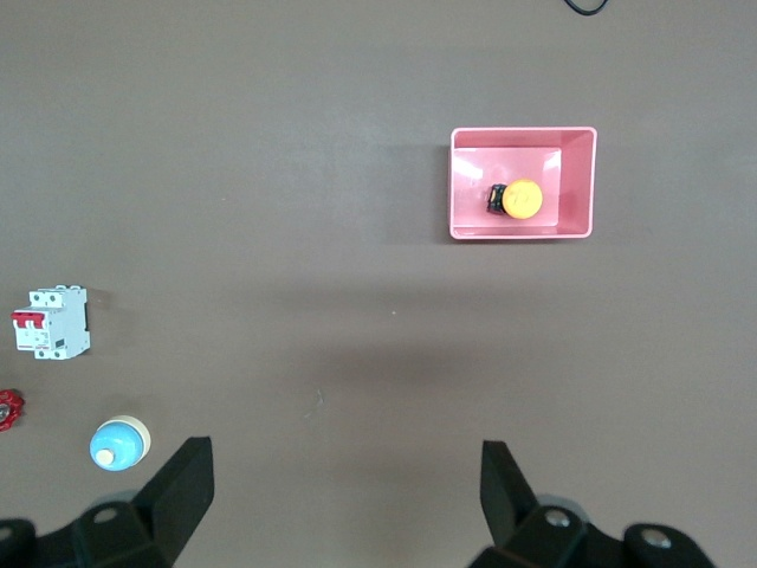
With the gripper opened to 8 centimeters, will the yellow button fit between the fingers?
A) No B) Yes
B
